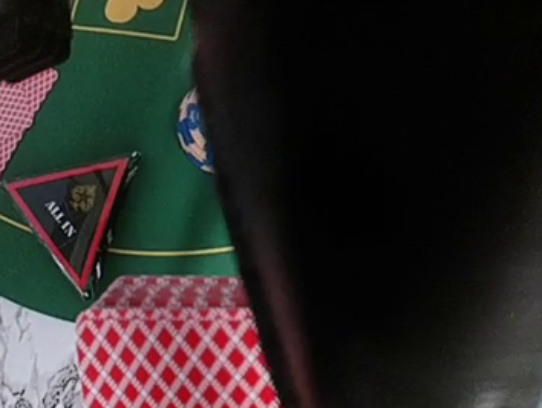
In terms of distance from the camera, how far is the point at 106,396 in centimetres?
6.8

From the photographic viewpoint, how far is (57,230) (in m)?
0.216

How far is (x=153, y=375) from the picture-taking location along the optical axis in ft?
0.221

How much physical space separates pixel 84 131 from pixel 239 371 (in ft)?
0.615

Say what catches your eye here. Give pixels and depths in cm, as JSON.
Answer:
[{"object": "triangle marker", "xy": [77, 209], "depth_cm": 21.5}]

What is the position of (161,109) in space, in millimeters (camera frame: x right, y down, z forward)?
(-49, -42, 225)

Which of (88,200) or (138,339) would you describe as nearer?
(138,339)

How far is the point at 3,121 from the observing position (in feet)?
0.744

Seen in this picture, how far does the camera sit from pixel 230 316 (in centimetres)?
6.7

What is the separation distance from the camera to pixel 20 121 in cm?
22.7

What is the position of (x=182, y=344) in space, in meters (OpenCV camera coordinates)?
(-0.012, 0.019, 0.067)

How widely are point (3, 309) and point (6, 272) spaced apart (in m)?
0.019

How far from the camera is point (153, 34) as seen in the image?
22.5 cm

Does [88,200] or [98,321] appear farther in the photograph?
[88,200]

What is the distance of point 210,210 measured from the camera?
0.224 metres

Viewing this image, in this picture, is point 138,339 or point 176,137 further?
point 176,137

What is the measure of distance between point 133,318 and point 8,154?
0.644 ft

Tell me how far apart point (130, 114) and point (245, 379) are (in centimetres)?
18.2
